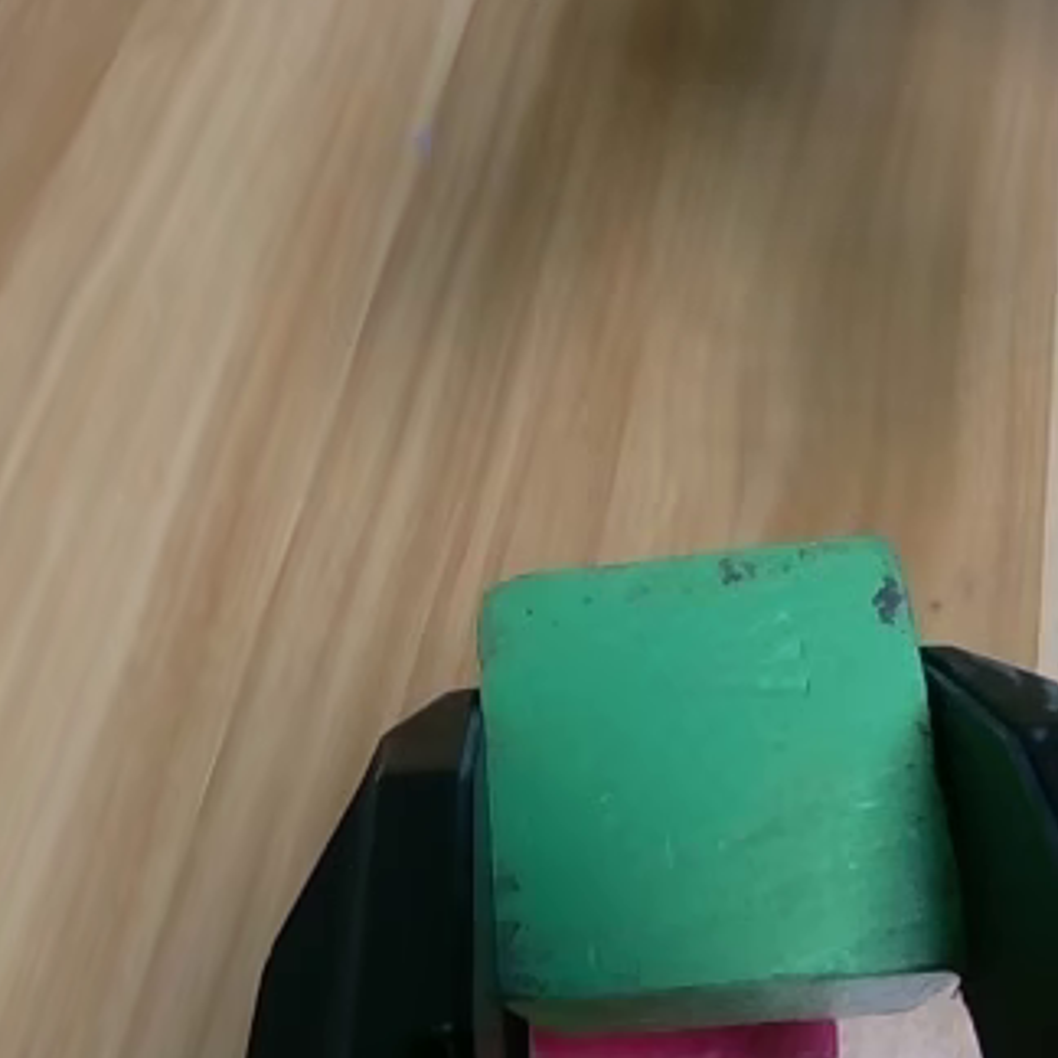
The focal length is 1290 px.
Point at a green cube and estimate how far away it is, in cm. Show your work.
Position in the image: (713, 765)
Endpoints: (696, 555), (735, 1020)
Span in the image = sqrt((735 - 696)^2 + (1020 - 555)^2) = 467 px
Real span ≈ 4.6 cm
Distance = focal length * real span / span in the image = 1290 * 4.6 / 467 = 12.7 cm
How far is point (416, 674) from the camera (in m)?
0.233
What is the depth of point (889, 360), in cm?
25.4
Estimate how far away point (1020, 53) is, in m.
0.283
